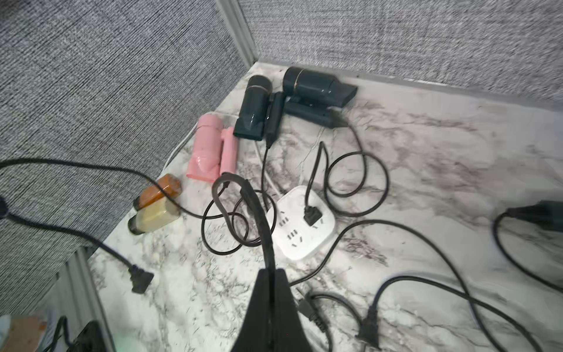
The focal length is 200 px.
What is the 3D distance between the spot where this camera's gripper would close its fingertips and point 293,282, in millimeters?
245

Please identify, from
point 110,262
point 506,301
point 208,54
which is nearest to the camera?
point 506,301

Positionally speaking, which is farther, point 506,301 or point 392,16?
point 392,16

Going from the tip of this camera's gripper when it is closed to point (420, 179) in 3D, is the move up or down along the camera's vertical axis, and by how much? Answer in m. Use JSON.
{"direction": "up", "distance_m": 0.037}

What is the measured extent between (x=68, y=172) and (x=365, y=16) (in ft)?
2.44

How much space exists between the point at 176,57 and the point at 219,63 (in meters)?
0.14

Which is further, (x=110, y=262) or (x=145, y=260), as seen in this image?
(x=110, y=262)

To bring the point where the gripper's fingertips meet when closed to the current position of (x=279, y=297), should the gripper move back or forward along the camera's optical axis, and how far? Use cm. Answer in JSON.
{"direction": "back", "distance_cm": 2.3}

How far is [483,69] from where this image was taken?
0.34 meters

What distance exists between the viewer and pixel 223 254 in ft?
1.23

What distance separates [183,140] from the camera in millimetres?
654

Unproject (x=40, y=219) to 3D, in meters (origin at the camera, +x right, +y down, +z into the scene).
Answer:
(-0.548, 0.107, 0.461)

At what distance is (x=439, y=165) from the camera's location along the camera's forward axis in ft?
1.06

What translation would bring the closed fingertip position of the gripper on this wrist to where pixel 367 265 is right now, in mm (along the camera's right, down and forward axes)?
(138, 80, 197)

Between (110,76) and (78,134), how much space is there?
0.486ft

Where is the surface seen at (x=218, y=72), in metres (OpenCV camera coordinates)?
(-0.188, -0.311, 0.670)

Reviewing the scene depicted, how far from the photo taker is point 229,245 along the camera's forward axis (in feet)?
1.26

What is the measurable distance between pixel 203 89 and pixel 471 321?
0.75 metres

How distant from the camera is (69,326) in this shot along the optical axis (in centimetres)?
41.9

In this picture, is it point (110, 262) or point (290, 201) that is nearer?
point (290, 201)

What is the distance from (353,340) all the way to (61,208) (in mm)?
676

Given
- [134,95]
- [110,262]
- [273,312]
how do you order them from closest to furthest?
[273,312]
[110,262]
[134,95]

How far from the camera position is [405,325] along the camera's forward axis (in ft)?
0.81

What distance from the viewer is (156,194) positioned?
18.15 inches

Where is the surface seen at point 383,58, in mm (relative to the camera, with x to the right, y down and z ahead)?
(244, -232, 435)

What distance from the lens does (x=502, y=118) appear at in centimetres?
32.4

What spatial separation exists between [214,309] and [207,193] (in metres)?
0.22
